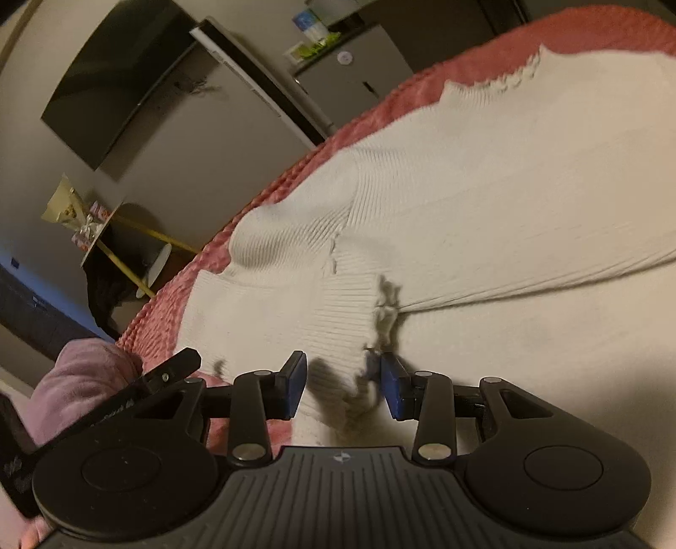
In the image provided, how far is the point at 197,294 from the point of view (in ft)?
1.113

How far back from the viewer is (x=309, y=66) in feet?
3.079

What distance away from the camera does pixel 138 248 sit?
5.201ft

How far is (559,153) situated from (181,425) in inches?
9.02

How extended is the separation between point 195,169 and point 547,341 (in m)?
1.778

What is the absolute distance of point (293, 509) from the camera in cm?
4.2

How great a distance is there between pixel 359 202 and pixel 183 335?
9.38 inches

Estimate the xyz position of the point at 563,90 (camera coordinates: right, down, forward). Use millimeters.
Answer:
(182, -161, 171)

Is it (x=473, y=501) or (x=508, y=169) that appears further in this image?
(x=508, y=169)

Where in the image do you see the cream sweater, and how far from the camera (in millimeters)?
(486, 203), 172 millimeters

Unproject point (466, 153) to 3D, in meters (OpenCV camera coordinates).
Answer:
(0.093, -0.099, 0.207)

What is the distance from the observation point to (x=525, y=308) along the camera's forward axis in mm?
130

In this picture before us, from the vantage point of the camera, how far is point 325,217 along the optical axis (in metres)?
0.255

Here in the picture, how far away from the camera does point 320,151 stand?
369 millimetres

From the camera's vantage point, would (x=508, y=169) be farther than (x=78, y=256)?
No

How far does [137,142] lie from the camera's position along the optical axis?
1.283 meters

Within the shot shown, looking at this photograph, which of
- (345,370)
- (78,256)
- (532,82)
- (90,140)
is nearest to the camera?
(345,370)

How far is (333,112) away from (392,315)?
3.786ft
